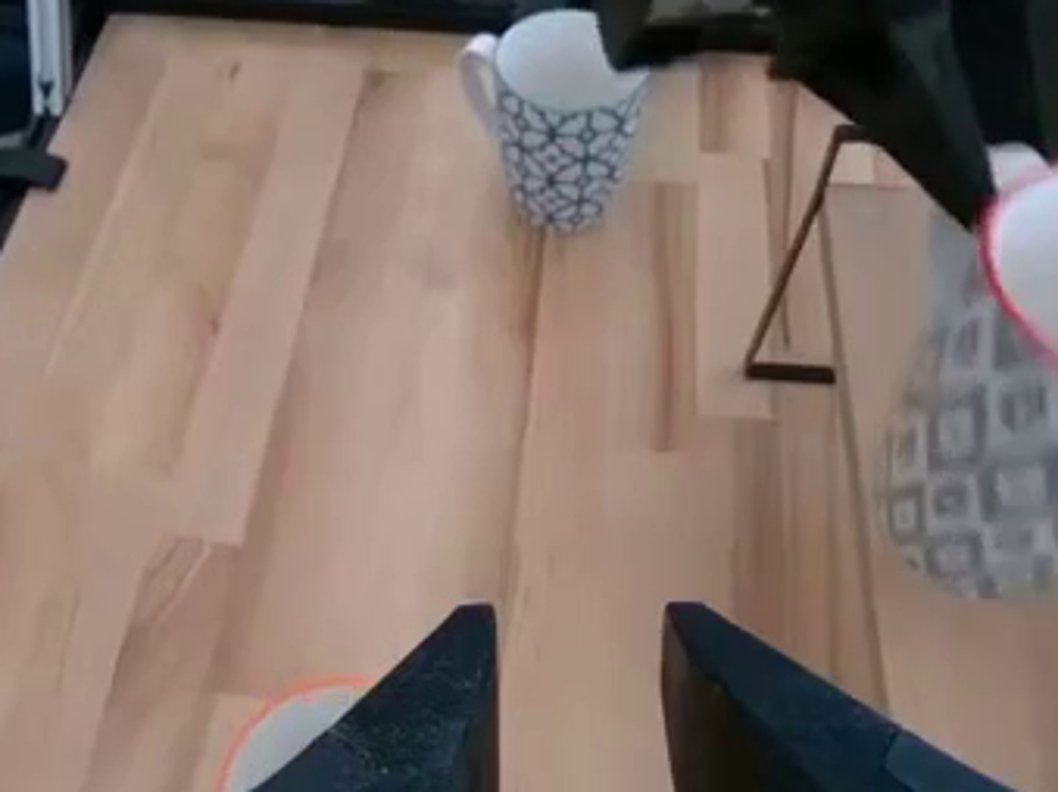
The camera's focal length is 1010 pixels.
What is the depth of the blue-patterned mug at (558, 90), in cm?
56.7
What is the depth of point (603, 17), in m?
0.294
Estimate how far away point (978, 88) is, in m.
0.295
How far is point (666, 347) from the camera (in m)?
0.589
